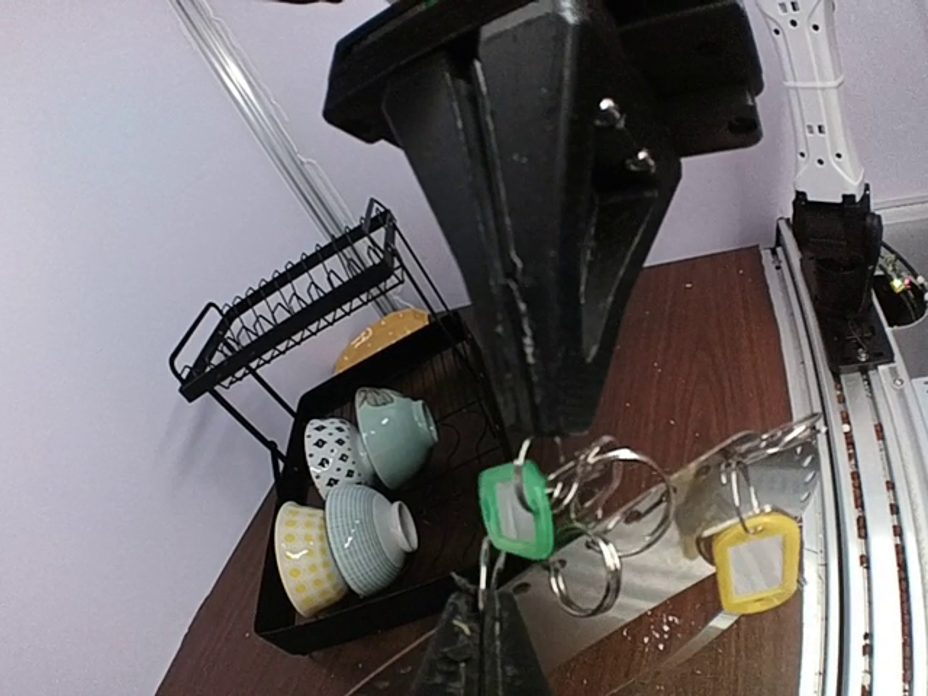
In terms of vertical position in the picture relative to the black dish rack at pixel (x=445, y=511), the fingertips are further down.
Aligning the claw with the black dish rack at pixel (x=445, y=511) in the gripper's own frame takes 4.0 cm left and 26.4 cm down.
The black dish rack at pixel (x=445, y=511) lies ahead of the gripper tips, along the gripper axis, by 32.3 cm.
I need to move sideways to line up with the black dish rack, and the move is 4.0 cm left.
